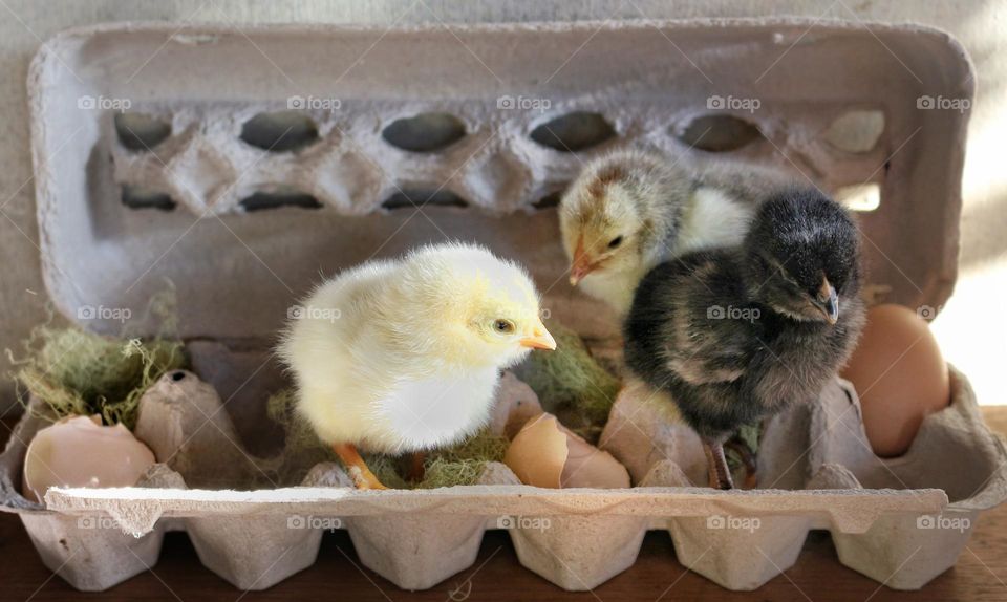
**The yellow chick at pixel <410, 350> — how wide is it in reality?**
2.4 inches

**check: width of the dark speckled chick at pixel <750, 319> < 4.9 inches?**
yes

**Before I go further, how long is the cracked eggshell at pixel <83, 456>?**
1.6 inches

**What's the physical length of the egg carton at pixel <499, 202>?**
11.7 inches

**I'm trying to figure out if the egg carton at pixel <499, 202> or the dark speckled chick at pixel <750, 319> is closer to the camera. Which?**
the dark speckled chick

